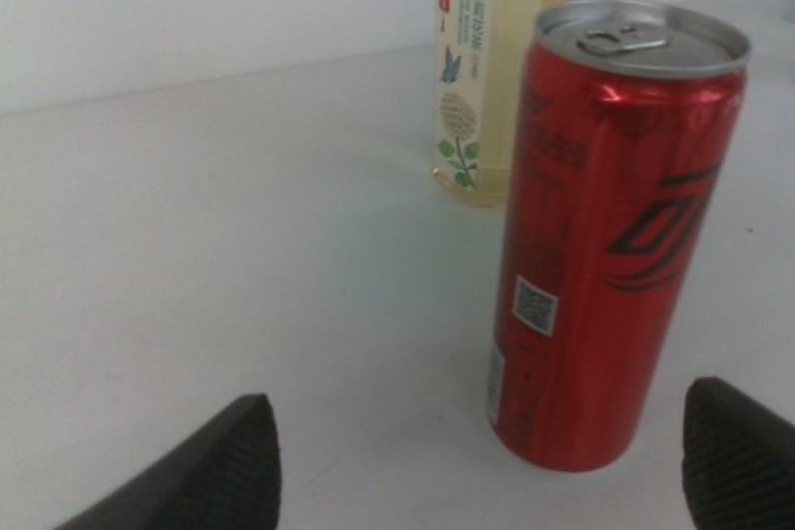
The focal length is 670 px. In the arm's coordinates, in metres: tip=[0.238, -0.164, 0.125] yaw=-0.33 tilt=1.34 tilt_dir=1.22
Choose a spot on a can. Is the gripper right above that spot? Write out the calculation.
Can: pixel (602, 251)
Spot straight below the gripper: below the picture
Gap right in the picture ≈ 0.033 m
Gap up in the picture ≈ 0.064 m
Picture right, in the arm's axes = (cos(yaw), sin(yaw)) = (cos(-0.33), sin(-0.33)) = (0.946, -0.324)
Picture up, in the arm's axes = (-sin(yaw), cos(yaw)) = (0.324, 0.946)
Move = gap right * picture right + gap up * picture up = 0.033 * (0.946, -0.324) + 0.064 * (0.324, 0.946) = (0.052, 0.050) m
New position = tip + move = (0.238, -0.164) + (0.052, 0.050) = (0.290, -0.114) m
Distance to move = sqrt(0.052^2 + 0.050^2) = 0.072 m
Lined up (within 0.02 m)? 0.072 >= 0.02, so no
